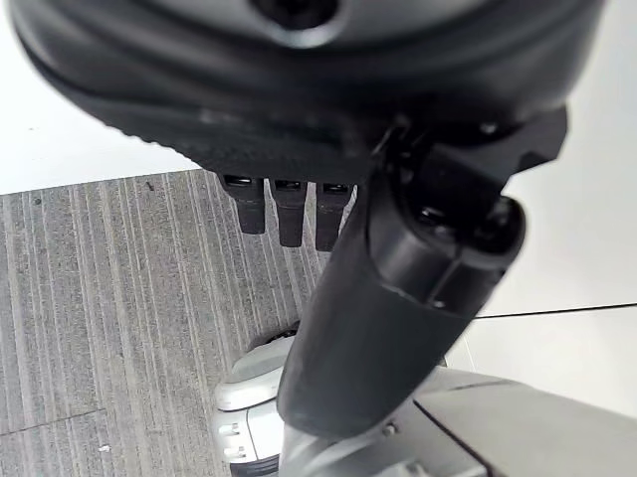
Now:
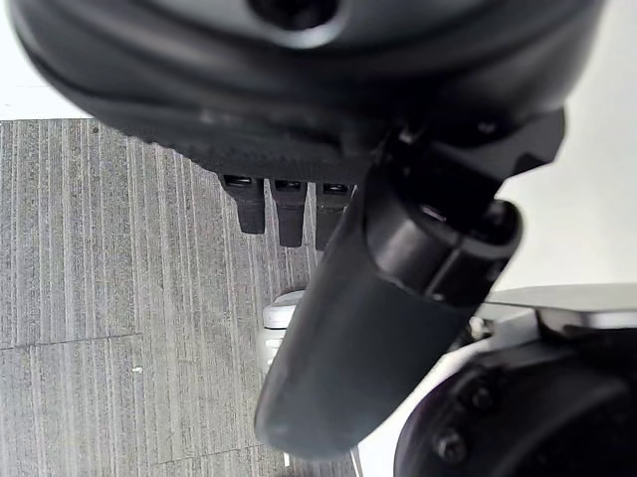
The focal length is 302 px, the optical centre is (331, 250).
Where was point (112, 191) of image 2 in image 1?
[61, 261]
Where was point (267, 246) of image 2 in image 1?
[230, 295]
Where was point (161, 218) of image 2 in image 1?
[114, 282]
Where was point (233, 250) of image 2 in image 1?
[194, 305]
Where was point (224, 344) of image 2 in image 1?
[195, 407]
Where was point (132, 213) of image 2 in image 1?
[83, 281]
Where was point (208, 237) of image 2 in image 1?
[166, 294]
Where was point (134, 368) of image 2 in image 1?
[101, 447]
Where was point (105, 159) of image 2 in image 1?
[50, 230]
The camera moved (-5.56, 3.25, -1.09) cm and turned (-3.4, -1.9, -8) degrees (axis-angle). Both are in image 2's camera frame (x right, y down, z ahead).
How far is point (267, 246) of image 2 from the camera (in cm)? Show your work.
In image 1: (230, 295)
Lens distortion: small
With the camera's turn undone = (230, 295) rotated by (3.4, 1.9, 8) degrees = (238, 263)
Disparity in x = 238 − 267 = -29 px
Pixels from centre = 238 − 331 = -93 px
Depth = (focal length × move right − pixels from centre × move ahead) / disparity = (302 × (-5.56) − (-93) × (-1.09)) / (-29) = (-1679.12 − 101.37) / (-29) = -1780.49 / (-29) = 61.4 cm
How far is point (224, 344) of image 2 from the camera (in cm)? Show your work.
In image 1: (195, 407)
Lens distortion: small
With the camera's turn undone = (195, 407) rotated by (3.4, 1.9, 8) degrees = (192, 364)
Disparity in x = 192 − 224 = -32 px
Pixels from centre = 192 − 331 = -139 px
Depth = (focal length × move right − pixels from centre × move ahead) / disparity = (302 × (-5.56) − (-139) × (-1.09)) / (-32) = (-1679.12 − 151.51) / (-32) = -1830.63 / (-32) = 57.2 cm
